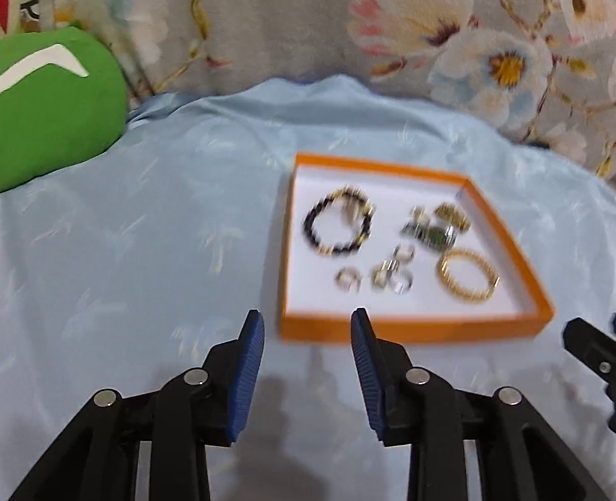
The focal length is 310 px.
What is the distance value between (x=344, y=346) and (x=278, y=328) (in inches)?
1.71

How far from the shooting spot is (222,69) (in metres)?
0.413

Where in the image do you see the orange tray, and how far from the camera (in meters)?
[408,330], 0.182 meters

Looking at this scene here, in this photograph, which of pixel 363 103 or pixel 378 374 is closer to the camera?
pixel 378 374

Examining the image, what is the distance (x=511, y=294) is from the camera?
238 millimetres

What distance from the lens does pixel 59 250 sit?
21.4 cm

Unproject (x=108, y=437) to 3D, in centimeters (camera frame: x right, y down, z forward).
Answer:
(-4.5, 4.3, 5.1)

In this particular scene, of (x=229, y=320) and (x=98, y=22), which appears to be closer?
(x=229, y=320)

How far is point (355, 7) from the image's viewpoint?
0.332 meters

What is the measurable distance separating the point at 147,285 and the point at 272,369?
0.109 meters

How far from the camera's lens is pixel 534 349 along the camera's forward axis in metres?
0.196

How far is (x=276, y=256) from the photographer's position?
24.7cm

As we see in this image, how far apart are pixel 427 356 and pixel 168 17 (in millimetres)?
530

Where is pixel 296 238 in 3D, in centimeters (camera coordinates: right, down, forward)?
(-1.0, -1.0, 26.4)

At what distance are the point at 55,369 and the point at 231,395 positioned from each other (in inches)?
6.34

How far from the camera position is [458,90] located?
0.413 metres

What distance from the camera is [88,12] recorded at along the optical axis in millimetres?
315
